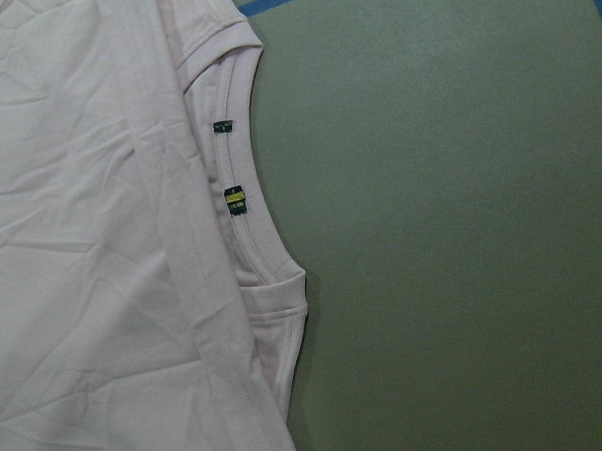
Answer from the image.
**Need depth of the small tag at (235, 198) from the camera.**
about 28.5 centimetres

**Estimate the distance from the camera to point (280, 157).**
about 28.6 centimetres

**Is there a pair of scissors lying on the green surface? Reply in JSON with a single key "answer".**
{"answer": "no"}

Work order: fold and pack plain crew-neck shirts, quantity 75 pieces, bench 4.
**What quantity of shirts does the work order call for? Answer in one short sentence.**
The work order calls for 75 pieces.

**Can you tell if point (325, 254) is more than 49 centimetres away from the camera?**
no

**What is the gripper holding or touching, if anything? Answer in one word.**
Nothing

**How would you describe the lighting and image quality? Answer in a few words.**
Dim, slightly soft and grainy.

**For this image, determine the depth of point (546, 429).**
about 23.3 centimetres

